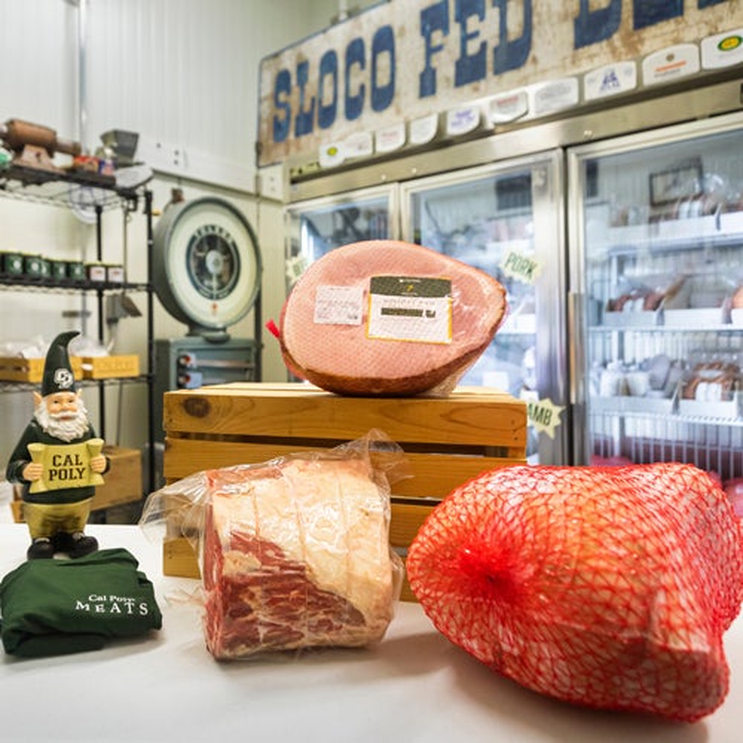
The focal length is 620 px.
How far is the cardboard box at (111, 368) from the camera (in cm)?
288.9
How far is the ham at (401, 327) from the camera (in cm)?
95.7
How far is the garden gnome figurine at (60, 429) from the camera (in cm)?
102.1
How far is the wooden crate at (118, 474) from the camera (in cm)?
280.5
